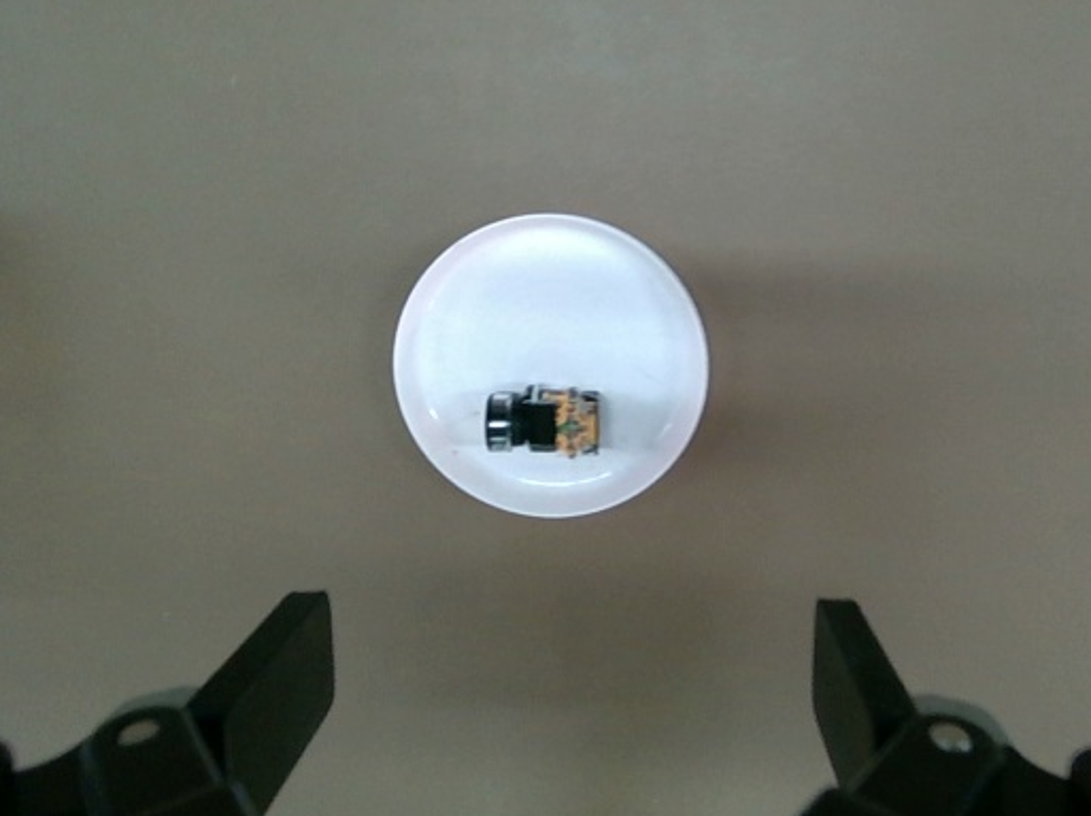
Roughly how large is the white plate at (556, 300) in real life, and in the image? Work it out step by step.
True span ≈ 18.5 cm
Opposite edges: (394, 366), (707, 366)
Apparent span = 707 − 394 = 313 px
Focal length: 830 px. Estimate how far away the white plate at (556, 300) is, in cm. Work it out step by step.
Distance = focal length × true span ÷ apparent span = 830 × 18.5 ÷ 313 = 49.1 cm
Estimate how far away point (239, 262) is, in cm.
49.3
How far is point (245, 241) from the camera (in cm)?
49.0
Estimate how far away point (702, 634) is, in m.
0.54
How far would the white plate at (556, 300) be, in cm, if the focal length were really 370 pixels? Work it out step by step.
Distance = focal length × true span ÷ apparent span = 370 × 18.5 ÷ 313 = 21.9 cm
